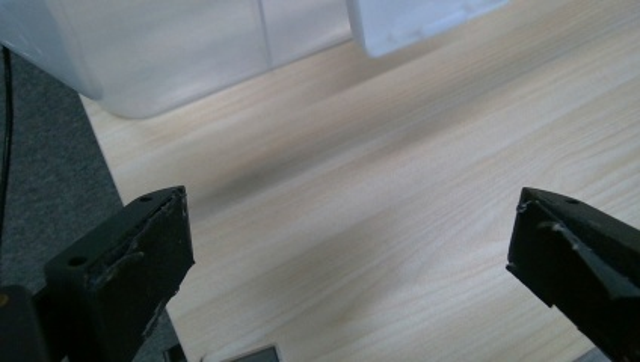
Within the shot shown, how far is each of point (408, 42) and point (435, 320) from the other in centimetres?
12.9

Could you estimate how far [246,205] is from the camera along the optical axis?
0.548 ft

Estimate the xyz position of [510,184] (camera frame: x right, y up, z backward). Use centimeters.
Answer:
(10.3, -0.2, -17.6)

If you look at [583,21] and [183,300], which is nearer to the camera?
[183,300]

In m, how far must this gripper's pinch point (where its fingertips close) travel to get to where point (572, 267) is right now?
0.064

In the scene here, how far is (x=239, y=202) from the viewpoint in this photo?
0.549 feet

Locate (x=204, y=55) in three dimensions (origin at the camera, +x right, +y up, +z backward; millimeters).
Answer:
(-64, 70, -181)

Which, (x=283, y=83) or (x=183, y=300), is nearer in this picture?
(x=183, y=300)

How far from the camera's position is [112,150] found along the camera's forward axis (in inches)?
6.66

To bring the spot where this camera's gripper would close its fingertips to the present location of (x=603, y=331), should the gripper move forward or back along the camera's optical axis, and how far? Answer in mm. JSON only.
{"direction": "back", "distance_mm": 50}

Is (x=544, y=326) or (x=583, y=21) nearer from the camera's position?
(x=544, y=326)

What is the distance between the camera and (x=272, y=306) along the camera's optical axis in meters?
0.158

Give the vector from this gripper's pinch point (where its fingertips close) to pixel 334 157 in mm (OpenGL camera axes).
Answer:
(-2, 20, -61)

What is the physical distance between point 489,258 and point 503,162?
5.3 cm

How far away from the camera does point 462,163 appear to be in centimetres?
17.7

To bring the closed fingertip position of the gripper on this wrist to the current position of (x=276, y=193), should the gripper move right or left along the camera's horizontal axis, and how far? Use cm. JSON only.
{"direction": "left", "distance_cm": 3.2}

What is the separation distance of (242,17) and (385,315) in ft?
0.585

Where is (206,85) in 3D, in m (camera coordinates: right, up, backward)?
(-0.062, 0.053, -0.178)

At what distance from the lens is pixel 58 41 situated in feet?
0.451

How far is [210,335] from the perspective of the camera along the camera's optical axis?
154 mm

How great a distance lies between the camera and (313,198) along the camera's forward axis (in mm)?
169

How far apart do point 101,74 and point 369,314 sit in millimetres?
188

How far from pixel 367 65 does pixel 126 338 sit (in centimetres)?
16.8

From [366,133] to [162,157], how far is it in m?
0.108

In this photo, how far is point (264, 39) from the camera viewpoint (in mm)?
184
